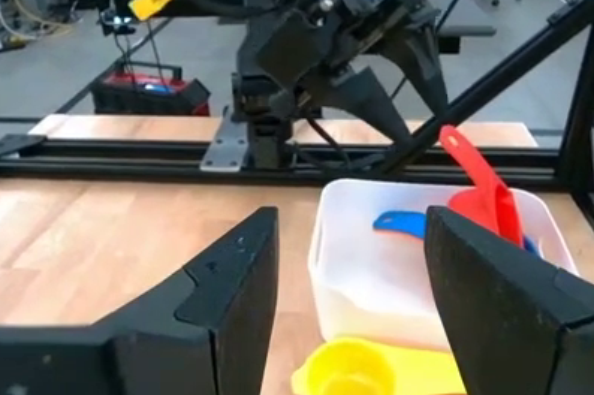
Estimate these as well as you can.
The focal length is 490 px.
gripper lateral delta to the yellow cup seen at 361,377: 0.03 m right.
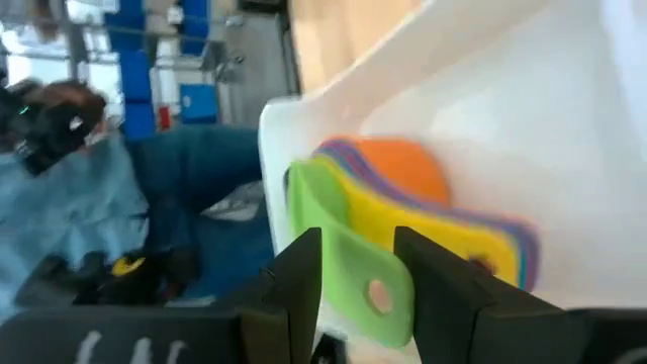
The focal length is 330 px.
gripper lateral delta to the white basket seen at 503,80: 0.07 m right.
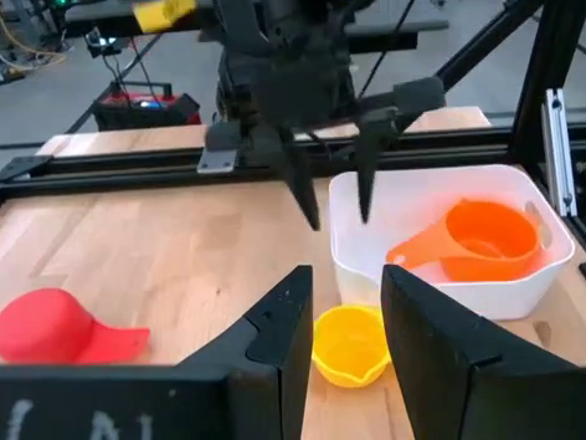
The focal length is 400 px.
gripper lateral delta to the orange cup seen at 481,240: 0.15 m right.
